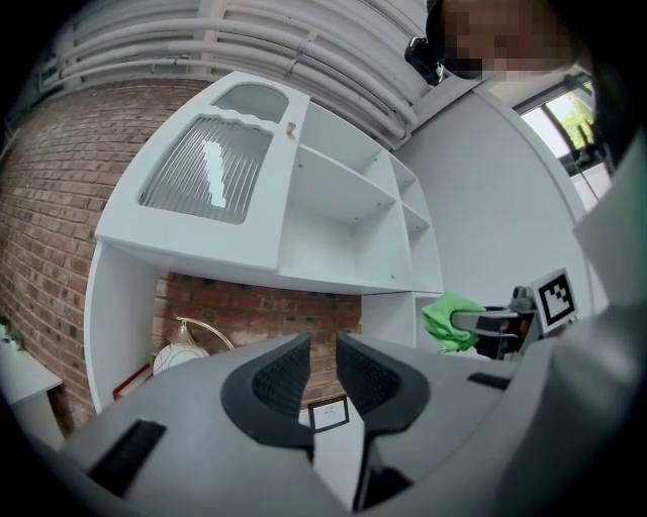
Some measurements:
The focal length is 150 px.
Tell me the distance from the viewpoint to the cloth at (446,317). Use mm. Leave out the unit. 196
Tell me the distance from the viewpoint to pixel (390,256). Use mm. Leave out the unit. 507
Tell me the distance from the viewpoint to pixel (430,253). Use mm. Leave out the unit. 641
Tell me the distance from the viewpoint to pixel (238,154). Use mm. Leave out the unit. 237
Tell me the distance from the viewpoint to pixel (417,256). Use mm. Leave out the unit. 696
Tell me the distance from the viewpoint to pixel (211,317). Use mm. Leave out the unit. 406
